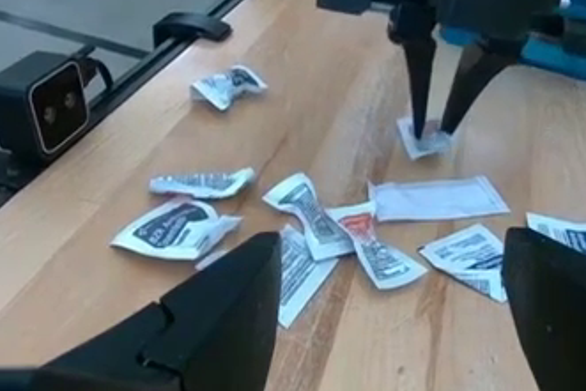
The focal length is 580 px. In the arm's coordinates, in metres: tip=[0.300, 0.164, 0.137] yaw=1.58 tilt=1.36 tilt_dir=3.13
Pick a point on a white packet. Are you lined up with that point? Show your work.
White packet: pixel (177, 232)
Going straight down, the gripper lands: below the image
Error right in the image ≈ -0.078 m
Error up in the image ≈ 0.140 m
Image right, in the arm's axes = (cos(yaw), sin(yaw)) = (cos(1.58), sin(1.58)) = (-0.009, 1.000)
Image up, in the arm's axes = (-sin(yaw), cos(yaw)) = (-1.000, -0.009)
Move = error right * image right + error up * image up = -0.078 * (-0.009, 1.000) + 0.140 * (-1.000, -0.009) = (-0.139, -0.079) m
New position = tip + move = (0.300, 0.164) + (-0.139, -0.079) = (0.161, 0.085) m
Distance to move = sqrt((-0.139)^2 + (-0.079)^2) = 0.160 m
Lined up (within 0.02 m)? 0.160 >= 0.02, so no
